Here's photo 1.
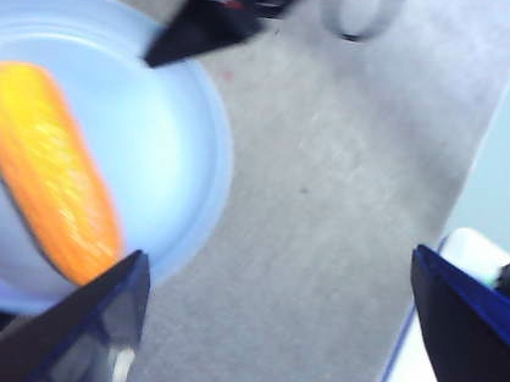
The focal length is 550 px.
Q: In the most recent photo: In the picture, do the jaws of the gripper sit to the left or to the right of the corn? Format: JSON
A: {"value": "right"}
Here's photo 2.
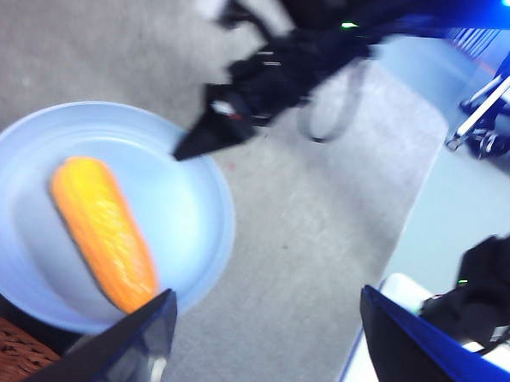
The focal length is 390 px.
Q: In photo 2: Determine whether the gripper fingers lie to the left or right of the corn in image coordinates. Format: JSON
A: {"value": "right"}
